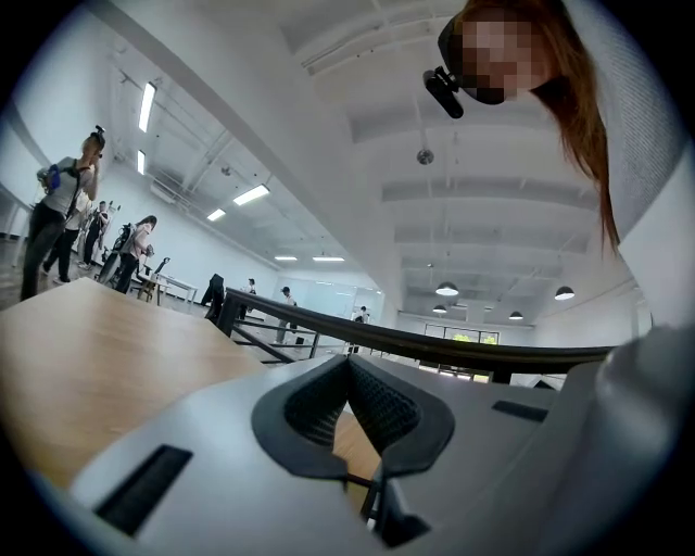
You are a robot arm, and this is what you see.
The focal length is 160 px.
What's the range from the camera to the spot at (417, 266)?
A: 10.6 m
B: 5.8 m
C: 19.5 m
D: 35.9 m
B
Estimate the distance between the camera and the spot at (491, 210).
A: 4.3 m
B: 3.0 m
B
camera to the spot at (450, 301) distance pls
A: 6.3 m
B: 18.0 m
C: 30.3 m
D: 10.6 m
A
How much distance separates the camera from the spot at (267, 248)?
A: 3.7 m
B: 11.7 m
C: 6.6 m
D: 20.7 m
C
